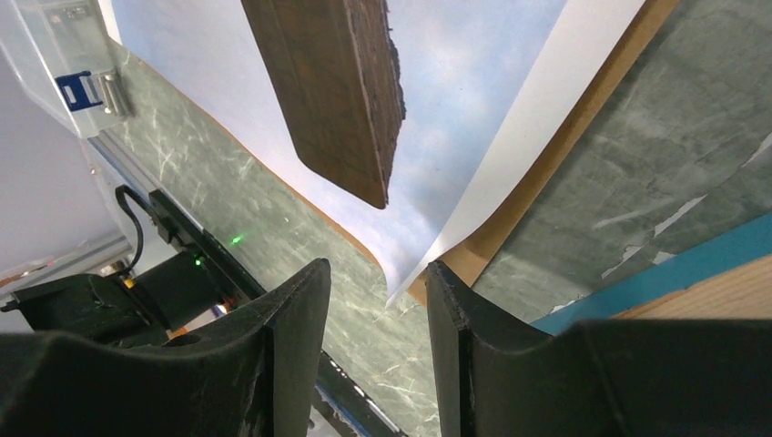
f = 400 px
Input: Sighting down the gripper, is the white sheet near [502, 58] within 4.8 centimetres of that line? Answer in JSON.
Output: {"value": false}
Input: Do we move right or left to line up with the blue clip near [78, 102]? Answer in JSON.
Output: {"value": "left"}
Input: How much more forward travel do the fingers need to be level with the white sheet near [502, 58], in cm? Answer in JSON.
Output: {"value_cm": 3.1}
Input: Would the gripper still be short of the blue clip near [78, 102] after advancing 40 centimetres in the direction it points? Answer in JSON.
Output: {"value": false}
